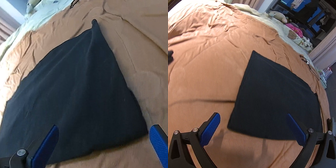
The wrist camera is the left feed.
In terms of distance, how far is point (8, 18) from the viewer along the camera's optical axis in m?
1.306

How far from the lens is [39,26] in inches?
35.01

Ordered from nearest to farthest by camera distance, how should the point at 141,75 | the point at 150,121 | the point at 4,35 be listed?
the point at 150,121 → the point at 141,75 → the point at 4,35

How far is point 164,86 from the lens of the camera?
0.569ft

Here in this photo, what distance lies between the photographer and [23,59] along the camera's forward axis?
2.452 feet

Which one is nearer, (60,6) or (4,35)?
(60,6)

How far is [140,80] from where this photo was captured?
0.673 feet

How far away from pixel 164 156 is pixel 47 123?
0.916 feet

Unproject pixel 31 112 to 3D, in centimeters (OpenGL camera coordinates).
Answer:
(-16.7, -8.6, -38.3)

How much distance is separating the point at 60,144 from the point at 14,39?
1.223m

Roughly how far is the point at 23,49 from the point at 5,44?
48.3 cm

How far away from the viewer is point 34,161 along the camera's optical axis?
0.066m

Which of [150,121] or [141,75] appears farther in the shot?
[141,75]

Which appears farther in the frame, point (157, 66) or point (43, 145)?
point (157, 66)

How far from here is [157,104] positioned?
16.7cm

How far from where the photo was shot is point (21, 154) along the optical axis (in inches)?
2.74

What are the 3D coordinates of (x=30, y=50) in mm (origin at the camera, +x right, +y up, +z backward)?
(-337, 204, -749)

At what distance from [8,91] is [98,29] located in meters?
0.623

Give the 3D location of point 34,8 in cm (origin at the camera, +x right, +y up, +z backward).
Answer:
(-63.7, 91.3, -133.3)

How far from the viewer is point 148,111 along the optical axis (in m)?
0.170

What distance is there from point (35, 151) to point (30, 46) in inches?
33.27

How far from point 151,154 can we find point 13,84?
731 mm

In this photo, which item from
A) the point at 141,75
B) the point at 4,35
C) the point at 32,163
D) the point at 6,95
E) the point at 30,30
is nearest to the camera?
the point at 32,163
